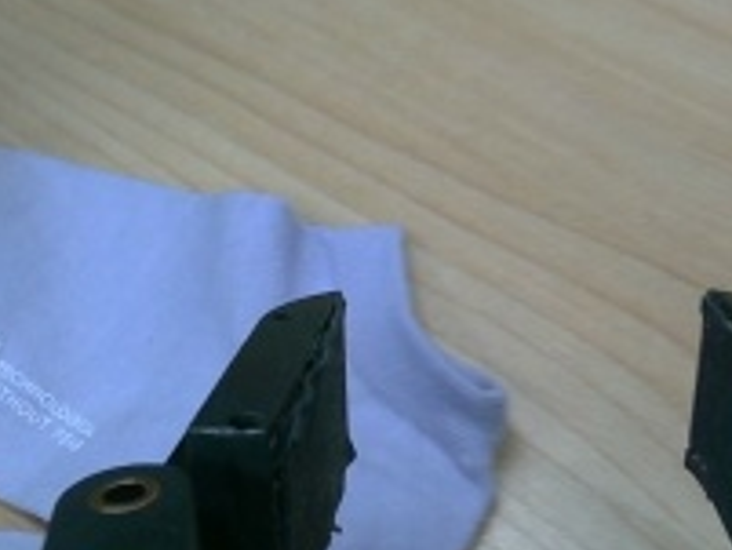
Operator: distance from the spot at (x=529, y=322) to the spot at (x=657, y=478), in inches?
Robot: 1.7 inches
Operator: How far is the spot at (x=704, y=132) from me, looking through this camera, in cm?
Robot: 18.7 centimeters
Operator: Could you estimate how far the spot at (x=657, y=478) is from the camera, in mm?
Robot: 142 millimeters
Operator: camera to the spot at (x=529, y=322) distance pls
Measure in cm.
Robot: 16.8 centimeters
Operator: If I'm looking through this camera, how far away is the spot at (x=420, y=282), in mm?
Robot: 180 millimeters
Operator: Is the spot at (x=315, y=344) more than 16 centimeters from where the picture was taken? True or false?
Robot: False
